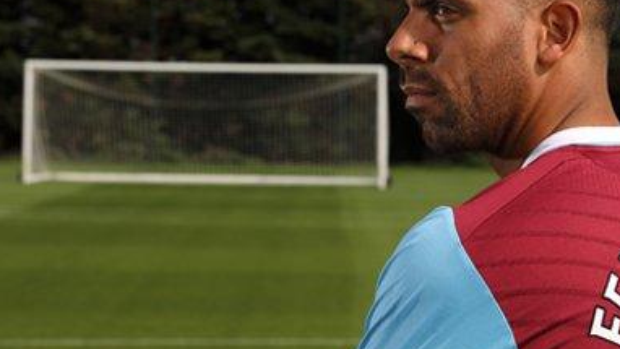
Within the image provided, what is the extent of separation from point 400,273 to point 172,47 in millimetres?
34539

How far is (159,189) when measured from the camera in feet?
80.4

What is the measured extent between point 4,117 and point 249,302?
24683 millimetres

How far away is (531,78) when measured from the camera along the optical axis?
174 cm

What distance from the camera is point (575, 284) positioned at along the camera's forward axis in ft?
5.14

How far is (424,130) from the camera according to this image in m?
1.86

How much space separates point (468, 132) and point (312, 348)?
25.5 ft

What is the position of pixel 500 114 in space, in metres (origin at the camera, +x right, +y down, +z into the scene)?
(0.24, -0.08, 1.76)

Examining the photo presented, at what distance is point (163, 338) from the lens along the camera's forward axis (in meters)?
9.78

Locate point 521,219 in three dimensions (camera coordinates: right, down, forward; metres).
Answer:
(0.24, 0.05, 1.59)

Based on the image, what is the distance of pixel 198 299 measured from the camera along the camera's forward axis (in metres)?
11.7

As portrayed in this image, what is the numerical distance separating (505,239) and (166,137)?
28121 millimetres

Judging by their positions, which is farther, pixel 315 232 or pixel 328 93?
pixel 328 93

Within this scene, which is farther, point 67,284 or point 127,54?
point 127,54

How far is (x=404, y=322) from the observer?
1563mm

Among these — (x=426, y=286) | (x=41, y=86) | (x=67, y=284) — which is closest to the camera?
(x=426, y=286)

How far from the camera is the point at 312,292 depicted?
12076 mm

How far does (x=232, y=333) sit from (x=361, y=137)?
19.6 meters

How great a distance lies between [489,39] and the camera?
1717mm

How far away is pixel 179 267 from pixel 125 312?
112 inches

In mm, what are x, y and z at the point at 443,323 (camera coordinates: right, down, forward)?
(147, 164, 1528)

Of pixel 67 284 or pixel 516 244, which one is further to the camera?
pixel 67 284

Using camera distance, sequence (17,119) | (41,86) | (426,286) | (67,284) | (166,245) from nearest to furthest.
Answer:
1. (426,286)
2. (67,284)
3. (166,245)
4. (41,86)
5. (17,119)
